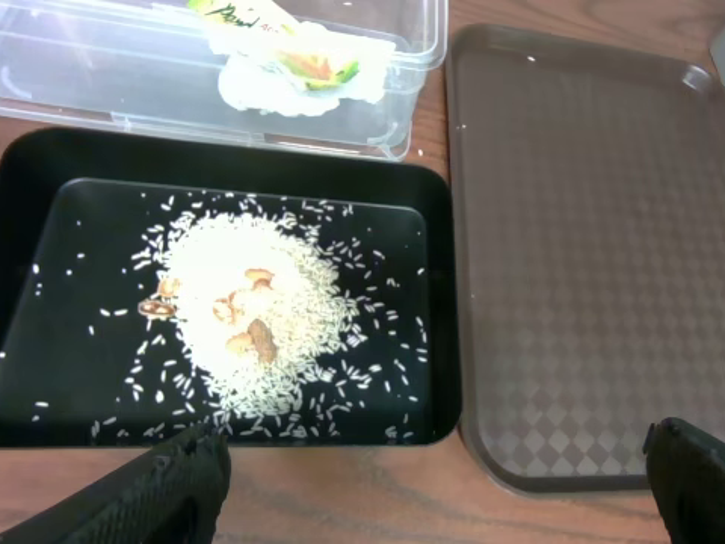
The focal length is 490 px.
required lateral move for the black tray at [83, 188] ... Left
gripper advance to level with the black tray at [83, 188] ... 0.244 m
